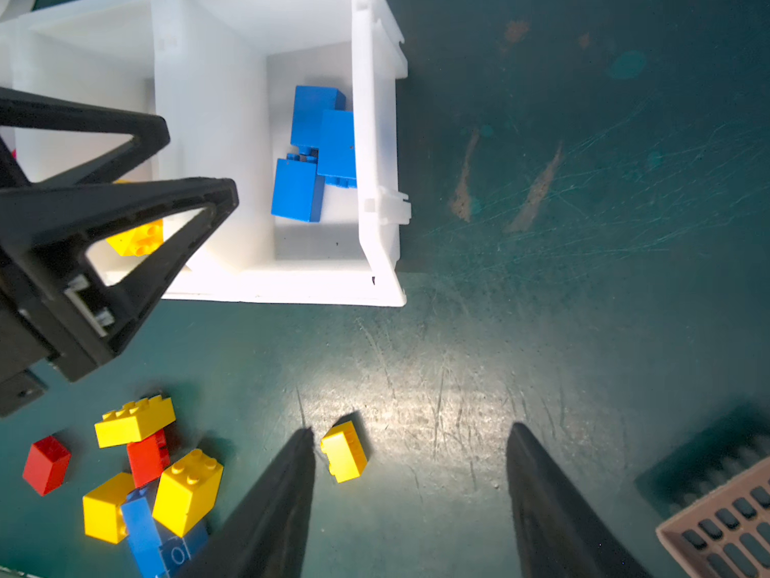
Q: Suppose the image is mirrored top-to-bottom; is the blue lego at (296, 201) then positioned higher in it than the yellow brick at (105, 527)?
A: no
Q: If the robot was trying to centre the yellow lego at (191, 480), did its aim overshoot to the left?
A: no
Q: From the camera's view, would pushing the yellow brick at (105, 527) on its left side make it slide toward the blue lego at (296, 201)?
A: yes
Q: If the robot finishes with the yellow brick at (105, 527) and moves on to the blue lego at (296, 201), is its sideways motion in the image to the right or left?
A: right
